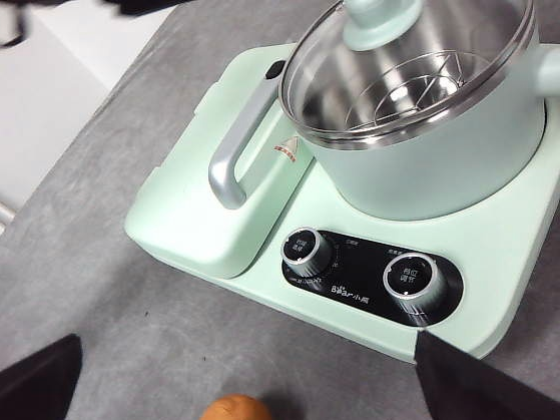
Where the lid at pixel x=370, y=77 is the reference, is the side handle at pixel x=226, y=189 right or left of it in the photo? Left
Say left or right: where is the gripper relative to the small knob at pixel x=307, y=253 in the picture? Left
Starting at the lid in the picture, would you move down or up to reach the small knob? Down
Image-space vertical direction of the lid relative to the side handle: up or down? Up
